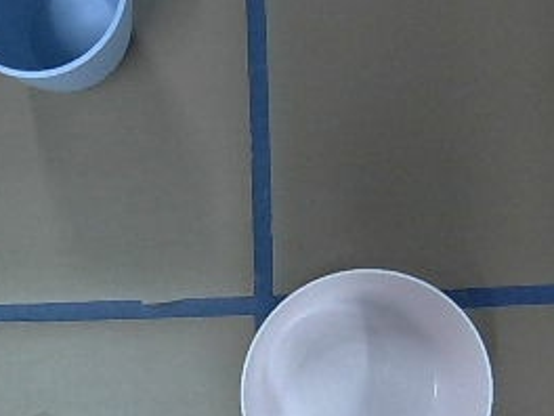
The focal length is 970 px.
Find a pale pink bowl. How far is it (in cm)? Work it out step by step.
Pixel: (366, 391)
Opposite edges: (240, 393), (494, 393)
Span in pixels = 494 - 240 = 254 px
Actual span ~ 12.2 cm
Depth = focal length * actual span / span in pixels = 970 * 12.2 / 254 = 46.6 cm
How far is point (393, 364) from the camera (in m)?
0.50
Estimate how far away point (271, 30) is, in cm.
49.0
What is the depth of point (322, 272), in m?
0.50
